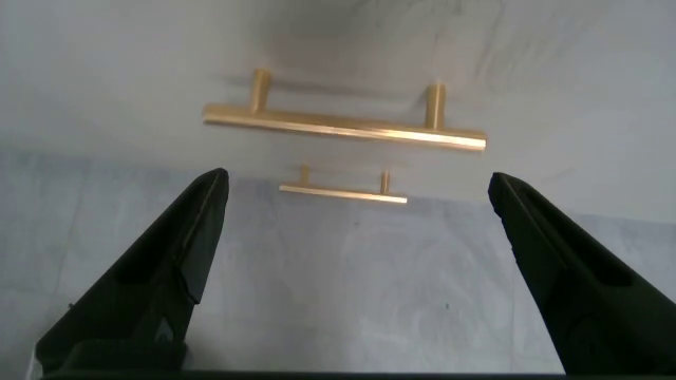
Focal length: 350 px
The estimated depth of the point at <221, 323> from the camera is 58 cm.
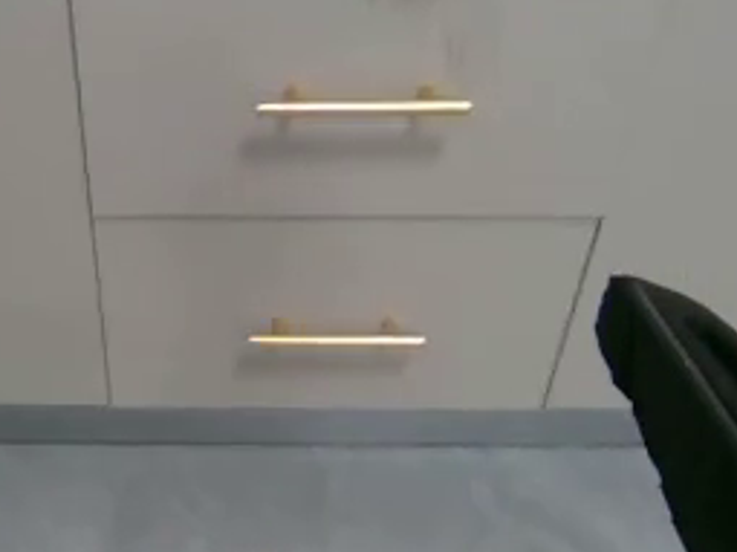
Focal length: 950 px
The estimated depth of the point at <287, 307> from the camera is 79 cm.
